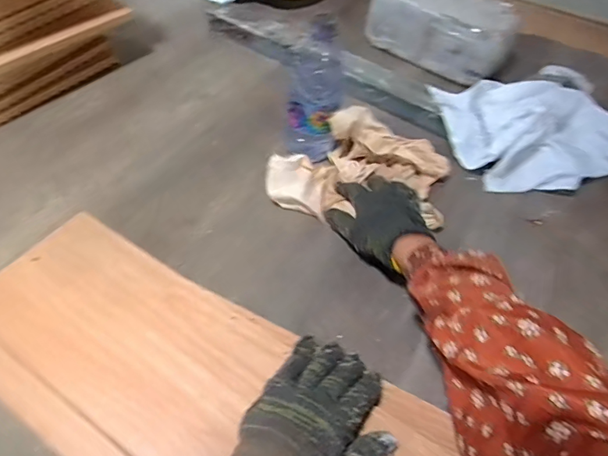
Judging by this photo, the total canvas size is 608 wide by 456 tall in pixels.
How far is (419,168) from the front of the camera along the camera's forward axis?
0.62 meters

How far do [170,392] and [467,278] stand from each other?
0.929 feet

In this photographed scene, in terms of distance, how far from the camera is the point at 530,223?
611mm

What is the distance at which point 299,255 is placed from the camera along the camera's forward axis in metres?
0.55

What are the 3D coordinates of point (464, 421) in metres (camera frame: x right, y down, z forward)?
(0.130, 0.158, 0.377)

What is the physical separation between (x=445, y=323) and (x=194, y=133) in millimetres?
441

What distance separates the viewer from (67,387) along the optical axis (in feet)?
1.29

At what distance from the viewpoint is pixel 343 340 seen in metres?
0.48

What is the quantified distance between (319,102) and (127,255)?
0.29 metres

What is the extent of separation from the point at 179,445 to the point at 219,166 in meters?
0.36

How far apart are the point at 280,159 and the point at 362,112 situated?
0.423 feet

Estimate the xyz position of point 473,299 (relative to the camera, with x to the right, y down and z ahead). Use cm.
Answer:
(14.2, 6.0, 39.0)

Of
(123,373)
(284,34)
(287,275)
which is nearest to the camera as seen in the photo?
(123,373)

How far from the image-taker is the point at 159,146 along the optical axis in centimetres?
63.0

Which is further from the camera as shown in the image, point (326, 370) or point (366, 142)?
point (366, 142)

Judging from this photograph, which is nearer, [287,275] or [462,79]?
[287,275]

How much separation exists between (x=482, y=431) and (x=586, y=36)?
1.01m

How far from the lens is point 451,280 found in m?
0.41

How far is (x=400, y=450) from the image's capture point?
0.39m

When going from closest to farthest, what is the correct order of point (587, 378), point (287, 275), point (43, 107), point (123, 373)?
point (587, 378)
point (123, 373)
point (287, 275)
point (43, 107)

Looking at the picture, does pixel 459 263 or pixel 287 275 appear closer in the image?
pixel 459 263

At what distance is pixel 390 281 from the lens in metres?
0.53

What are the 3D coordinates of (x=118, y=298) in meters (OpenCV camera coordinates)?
(-0.188, 0.071, 0.453)
